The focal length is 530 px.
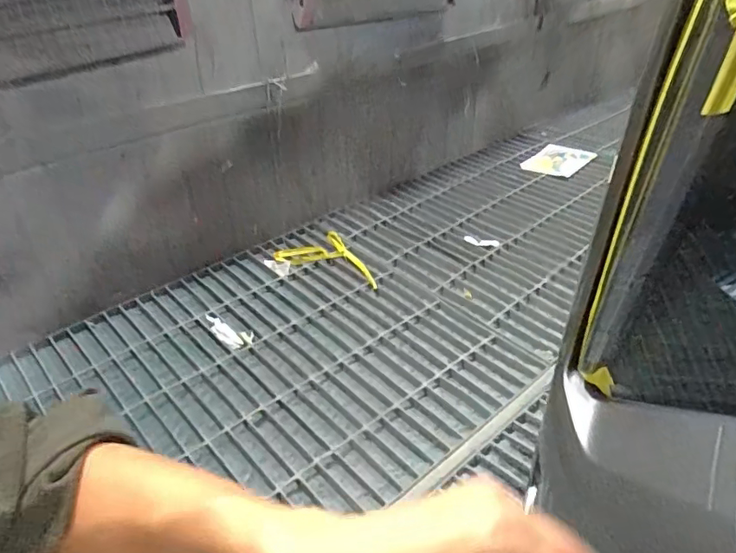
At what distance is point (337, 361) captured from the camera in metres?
1.272

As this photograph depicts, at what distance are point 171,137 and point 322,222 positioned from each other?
1.902 feet

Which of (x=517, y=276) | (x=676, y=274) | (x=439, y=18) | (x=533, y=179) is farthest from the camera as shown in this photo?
(x=533, y=179)

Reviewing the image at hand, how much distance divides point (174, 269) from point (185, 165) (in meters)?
0.284

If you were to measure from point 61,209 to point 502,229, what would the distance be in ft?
4.095

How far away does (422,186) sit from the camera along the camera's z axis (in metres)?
1.917

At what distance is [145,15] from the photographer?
109.9 centimetres

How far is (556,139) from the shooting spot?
2.286 meters

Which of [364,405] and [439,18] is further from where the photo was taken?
[439,18]

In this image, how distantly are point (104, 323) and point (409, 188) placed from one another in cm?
108.3

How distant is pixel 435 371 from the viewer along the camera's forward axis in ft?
4.138

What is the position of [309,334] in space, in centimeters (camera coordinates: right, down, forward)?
(-14.9, 14.7, 136.3)

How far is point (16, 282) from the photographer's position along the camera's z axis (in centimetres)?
121.9

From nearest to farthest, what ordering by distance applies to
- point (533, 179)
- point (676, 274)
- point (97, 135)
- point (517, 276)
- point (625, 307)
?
point (676, 274), point (625, 307), point (97, 135), point (517, 276), point (533, 179)

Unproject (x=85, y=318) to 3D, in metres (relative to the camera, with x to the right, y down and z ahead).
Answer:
(-0.706, 0.105, 1.332)

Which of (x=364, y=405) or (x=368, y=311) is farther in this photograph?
(x=368, y=311)

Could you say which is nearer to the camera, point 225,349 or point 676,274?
point 676,274

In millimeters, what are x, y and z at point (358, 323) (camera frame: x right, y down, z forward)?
(-24, 123, 1395)

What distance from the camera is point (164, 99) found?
125.1cm

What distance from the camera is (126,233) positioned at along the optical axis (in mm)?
1346

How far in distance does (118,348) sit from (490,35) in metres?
1.641

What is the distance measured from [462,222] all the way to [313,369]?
2.605 feet

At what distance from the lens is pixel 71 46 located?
3.482ft
